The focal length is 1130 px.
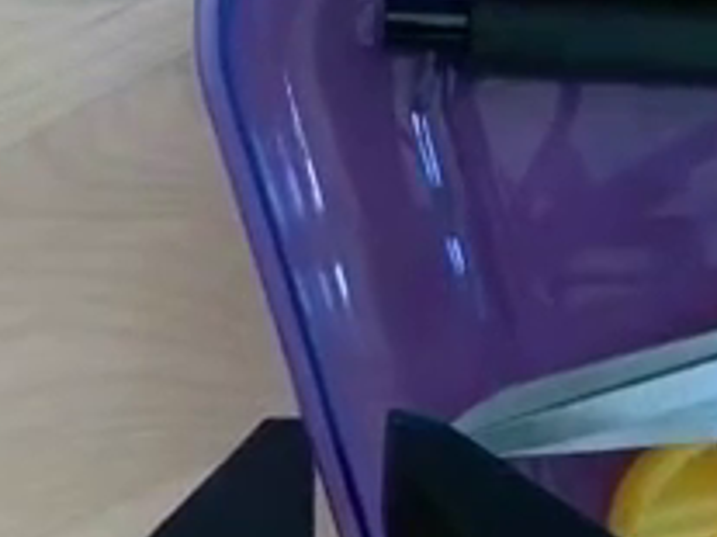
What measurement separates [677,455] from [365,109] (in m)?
0.055

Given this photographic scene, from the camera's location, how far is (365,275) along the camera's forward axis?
0.143 m

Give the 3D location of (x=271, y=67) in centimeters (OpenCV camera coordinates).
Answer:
(-1.1, -2.5, 13.7)

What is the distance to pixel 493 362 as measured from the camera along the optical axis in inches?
5.78

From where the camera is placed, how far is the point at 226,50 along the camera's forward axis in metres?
0.135

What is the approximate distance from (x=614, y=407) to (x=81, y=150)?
0.071 metres

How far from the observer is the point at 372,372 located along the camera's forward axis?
145mm

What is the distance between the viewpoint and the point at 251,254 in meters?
0.142

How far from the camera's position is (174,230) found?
0.141 meters

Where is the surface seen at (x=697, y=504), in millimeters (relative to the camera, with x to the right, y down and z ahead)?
(39, 28, 137)

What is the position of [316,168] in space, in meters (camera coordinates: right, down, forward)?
(-0.006, -0.012, 0.140)

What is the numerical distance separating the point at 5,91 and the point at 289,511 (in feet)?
0.254

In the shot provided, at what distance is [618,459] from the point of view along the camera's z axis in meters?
0.144

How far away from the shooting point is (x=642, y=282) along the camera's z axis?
0.148 metres

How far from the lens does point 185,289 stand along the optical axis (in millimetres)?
142

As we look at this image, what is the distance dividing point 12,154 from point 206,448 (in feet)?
0.149

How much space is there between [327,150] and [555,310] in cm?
3.5
